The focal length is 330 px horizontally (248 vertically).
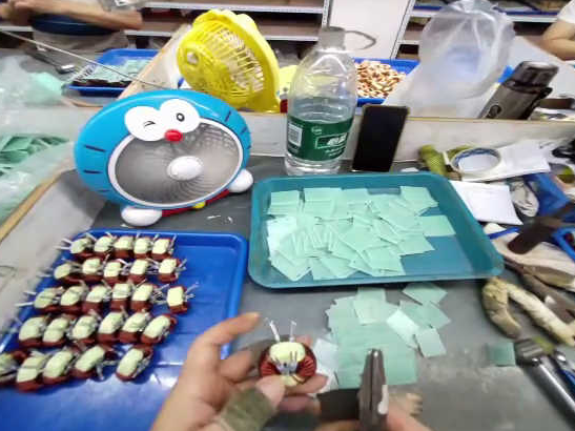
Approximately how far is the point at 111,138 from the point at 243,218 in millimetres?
249

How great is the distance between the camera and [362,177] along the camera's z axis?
0.60 m

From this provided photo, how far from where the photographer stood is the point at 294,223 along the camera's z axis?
52.6 centimetres

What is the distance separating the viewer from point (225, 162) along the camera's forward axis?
0.50 meters

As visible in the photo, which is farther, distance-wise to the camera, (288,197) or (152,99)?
(288,197)

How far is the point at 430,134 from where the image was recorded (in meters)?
0.60

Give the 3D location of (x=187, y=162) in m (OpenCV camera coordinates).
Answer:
(-0.138, -0.098, 0.448)

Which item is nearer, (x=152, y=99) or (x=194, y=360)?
(x=194, y=360)

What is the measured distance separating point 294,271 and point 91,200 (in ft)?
1.17

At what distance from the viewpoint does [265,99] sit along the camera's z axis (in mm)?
686

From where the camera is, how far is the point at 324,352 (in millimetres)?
417

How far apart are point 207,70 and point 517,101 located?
0.58 m

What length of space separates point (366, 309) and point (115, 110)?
1.444 ft

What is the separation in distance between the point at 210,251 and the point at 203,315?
116mm

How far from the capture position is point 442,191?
56.4 cm

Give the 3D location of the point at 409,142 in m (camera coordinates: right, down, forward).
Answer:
(0.229, -0.184, 0.605)

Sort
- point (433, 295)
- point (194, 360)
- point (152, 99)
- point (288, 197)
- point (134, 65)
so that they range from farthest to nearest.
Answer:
point (134, 65) → point (288, 197) → point (433, 295) → point (152, 99) → point (194, 360)

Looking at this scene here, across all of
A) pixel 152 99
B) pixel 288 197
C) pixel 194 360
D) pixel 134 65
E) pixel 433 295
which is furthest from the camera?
pixel 134 65

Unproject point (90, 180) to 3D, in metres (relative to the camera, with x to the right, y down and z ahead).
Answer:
(-0.244, -0.060, 0.409)

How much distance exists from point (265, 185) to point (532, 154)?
469mm

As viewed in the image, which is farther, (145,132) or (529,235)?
(529,235)

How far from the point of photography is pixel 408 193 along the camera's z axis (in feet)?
1.91

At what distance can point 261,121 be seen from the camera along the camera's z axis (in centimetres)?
57.5
